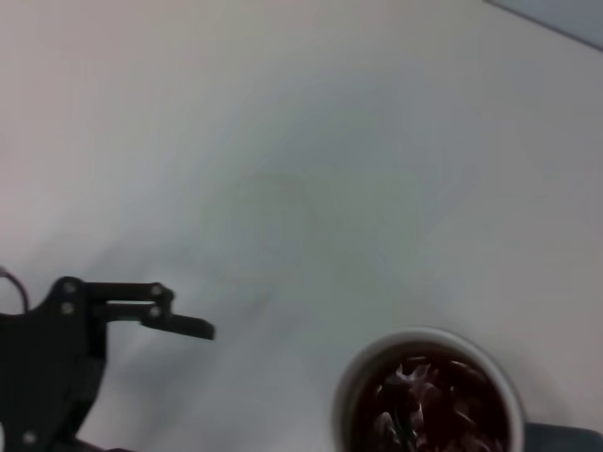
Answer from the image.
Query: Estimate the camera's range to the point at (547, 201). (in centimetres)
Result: 34.1
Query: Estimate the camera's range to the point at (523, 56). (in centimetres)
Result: 38.4
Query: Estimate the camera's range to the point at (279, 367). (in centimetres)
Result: 34.7
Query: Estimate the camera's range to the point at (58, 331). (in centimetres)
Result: 25.8
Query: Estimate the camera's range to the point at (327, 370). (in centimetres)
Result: 33.9
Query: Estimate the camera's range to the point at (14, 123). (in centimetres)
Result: 49.4
